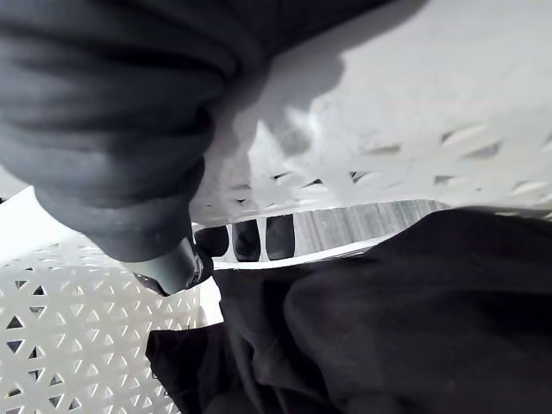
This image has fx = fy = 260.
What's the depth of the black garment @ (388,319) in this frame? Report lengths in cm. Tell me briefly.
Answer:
Seen from the camera, the black garment @ (388,319) lies at a depth of 10.6cm.
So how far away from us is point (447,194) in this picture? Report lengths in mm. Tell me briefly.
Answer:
Point (447,194) is at a depth of 81mm.
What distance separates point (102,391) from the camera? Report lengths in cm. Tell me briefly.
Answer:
In this image, the depth of point (102,391) is roughly 17.4cm.
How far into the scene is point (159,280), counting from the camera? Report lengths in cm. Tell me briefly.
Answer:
Point (159,280) sits 7.9cm from the camera.
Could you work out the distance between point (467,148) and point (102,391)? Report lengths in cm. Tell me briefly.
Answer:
Going straight from point (467,148) to point (102,391) covers 23.8cm.
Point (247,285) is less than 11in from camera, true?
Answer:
yes
